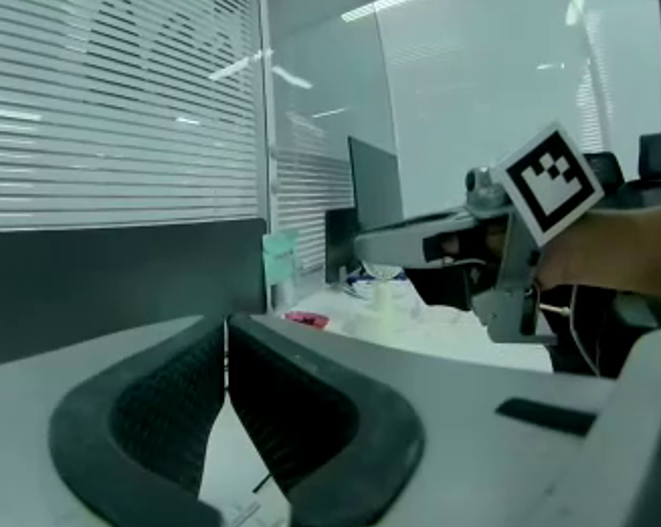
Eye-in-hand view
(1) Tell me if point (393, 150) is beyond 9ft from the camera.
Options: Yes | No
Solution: No
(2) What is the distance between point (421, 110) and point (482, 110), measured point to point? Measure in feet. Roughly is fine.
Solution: 1ft
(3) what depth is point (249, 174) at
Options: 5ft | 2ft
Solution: 2ft
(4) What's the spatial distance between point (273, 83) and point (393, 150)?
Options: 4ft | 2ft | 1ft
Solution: 4ft
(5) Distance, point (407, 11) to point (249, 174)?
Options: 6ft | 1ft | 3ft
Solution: 6ft
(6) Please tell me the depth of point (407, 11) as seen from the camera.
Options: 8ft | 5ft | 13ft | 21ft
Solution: 5ft
